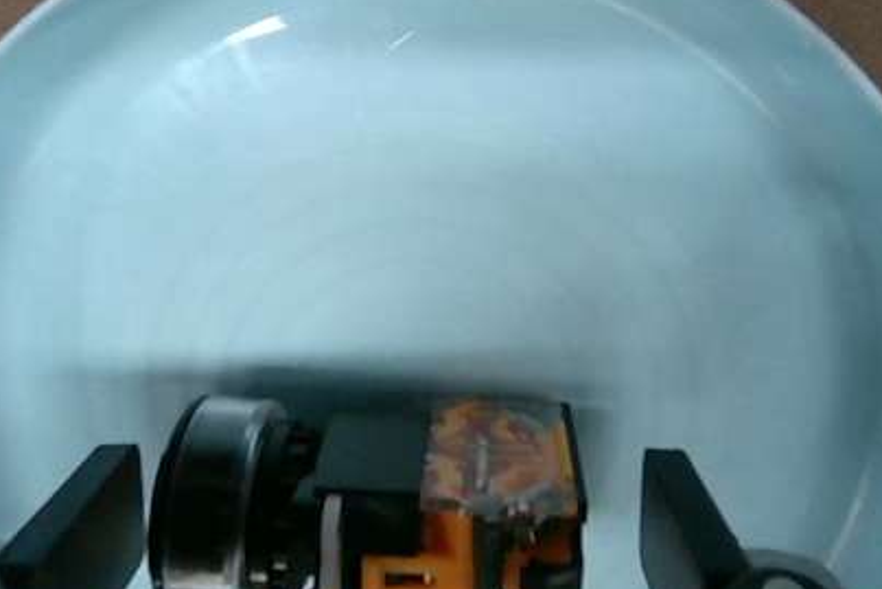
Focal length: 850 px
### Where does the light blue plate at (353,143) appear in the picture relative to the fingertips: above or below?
Above.

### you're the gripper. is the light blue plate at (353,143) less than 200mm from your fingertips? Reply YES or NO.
YES.

